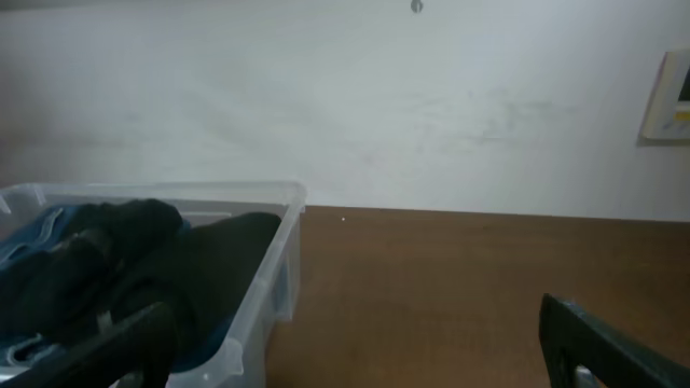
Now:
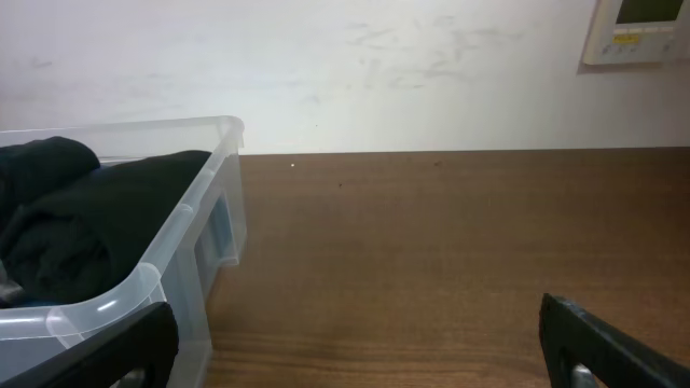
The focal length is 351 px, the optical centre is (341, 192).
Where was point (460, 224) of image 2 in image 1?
[509, 297]
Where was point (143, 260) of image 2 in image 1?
[229, 335]
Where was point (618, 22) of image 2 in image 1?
[680, 99]
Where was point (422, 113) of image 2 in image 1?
[472, 177]
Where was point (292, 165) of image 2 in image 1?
[344, 219]
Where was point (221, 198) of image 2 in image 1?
[284, 262]
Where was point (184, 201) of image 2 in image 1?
[260, 274]
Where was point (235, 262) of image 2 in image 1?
[289, 318]
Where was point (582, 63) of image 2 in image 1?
[642, 136]
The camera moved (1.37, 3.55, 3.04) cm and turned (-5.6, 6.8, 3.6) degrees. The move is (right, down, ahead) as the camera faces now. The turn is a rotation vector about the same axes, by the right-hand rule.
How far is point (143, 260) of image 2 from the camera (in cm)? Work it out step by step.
Match in image 1: (229, 335)
Lens distortion: small
Without the rotation = (229, 335) rotated by (5.6, -6.8, -3.6) degrees = (195, 310)
Disparity in x = 195 - 143 = 52 px
Pixels from centre = 195 - 341 = -146 px
Depth = (focal length * move right - pixels from centre * move ahead) / disparity = (351 * 1.37 - (-146) * 3.04) / 52 = (480.87 - (-443.84)) / 52 = 924.71 / 52 = 17.8 cm
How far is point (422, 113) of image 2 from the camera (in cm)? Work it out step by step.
Match in image 1: (472, 177)
Lens distortion: small
Without the rotation = (472, 177) rotated by (5.6, -6.8, -3.6) degrees = (425, 137)
Disparity in y = 137 - 113 = 24 px
Pixels from centre = 137 - 192 = -55 px
Depth = (focal length * move down - pixels from centre * move ahead) / disparity = (351 * 3.55 - (-55) * 3.04) / 24 = (1246.05 - (-167.2)) / 24 = 1413.25 / 24 = 58.9 cm
